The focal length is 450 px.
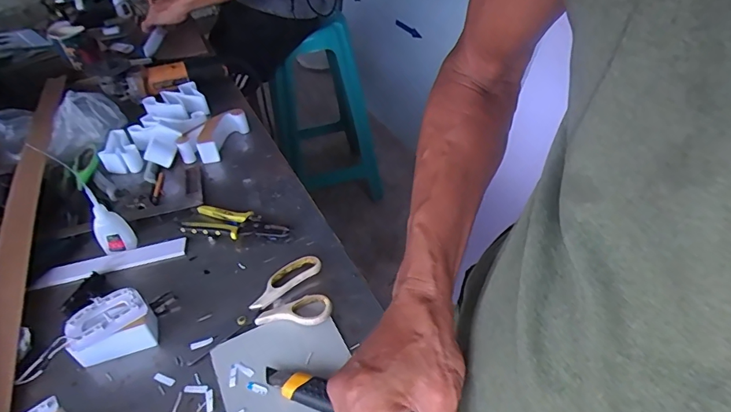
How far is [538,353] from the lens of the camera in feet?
0.79

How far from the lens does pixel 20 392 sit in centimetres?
48.9

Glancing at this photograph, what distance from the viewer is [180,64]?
1.00 m

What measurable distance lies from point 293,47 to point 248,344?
1106mm

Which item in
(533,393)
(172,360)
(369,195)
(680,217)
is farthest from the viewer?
(369,195)

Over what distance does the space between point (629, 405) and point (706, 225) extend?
9.1cm

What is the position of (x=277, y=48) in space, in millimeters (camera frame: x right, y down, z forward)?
(-263, -473, 1363)

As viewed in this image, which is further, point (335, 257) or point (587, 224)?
point (335, 257)

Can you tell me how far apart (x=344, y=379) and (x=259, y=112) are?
135.5 cm

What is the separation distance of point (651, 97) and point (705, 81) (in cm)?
2.5

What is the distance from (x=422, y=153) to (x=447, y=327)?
0.513 feet

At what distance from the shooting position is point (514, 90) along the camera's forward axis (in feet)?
1.38

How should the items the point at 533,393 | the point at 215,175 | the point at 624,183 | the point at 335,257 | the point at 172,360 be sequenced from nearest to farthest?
1. the point at 624,183
2. the point at 533,393
3. the point at 172,360
4. the point at 335,257
5. the point at 215,175

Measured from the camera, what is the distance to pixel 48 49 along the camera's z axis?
1.16 m

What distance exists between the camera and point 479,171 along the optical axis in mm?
381

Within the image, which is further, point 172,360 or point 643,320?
point 172,360

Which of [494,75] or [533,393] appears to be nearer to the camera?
[533,393]

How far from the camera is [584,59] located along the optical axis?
22.7cm

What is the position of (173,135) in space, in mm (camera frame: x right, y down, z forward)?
(-333, -123, 788)

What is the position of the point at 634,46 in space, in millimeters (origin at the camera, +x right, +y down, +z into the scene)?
(110, -65, 185)

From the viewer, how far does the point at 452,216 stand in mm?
350

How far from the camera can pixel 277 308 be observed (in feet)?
1.82

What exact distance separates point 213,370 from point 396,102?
169.7 cm
